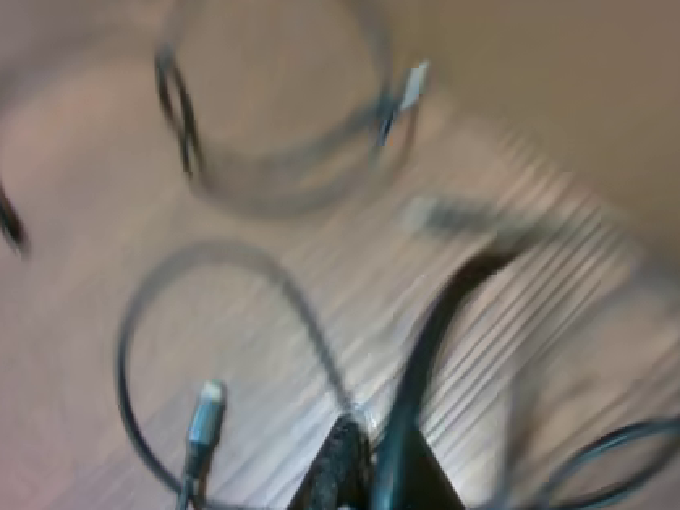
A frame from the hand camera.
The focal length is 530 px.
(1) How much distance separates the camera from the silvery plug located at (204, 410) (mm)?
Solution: It's roughly 273mm from the lens.
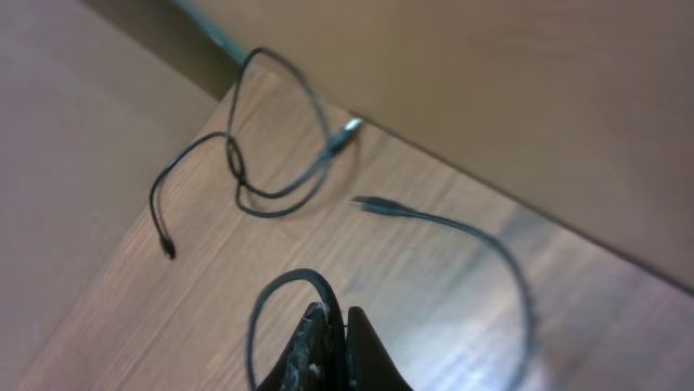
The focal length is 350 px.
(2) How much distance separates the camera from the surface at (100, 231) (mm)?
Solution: It's roughly 446mm from the lens.
